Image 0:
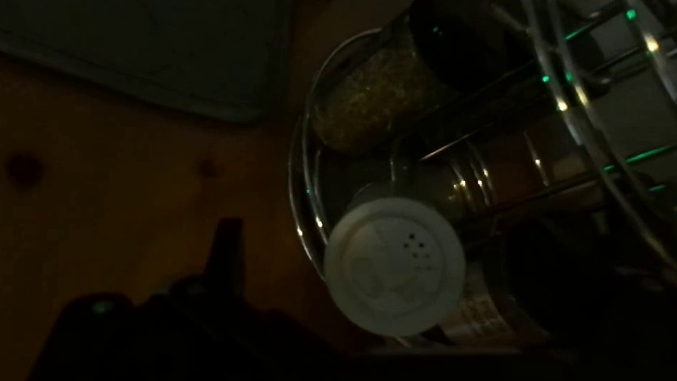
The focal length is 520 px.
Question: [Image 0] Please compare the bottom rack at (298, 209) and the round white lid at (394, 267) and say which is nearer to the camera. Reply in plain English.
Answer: The round white lid sits closer.

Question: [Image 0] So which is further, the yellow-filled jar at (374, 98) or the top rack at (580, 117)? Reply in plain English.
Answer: the yellow-filled jar

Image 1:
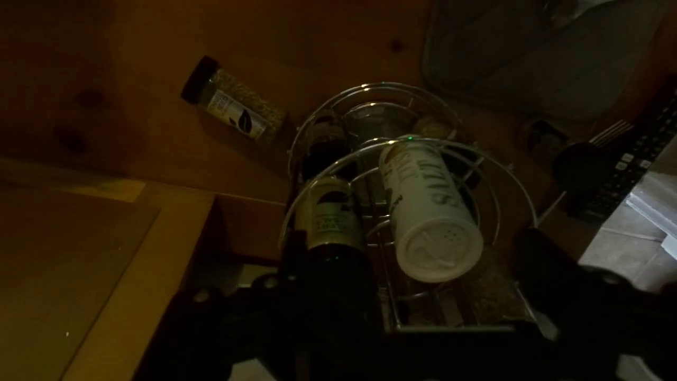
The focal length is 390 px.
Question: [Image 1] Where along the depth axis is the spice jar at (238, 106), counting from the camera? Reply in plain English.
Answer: That's 0.343 m.

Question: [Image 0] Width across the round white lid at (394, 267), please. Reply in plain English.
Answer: Best guess: 0.047 m.

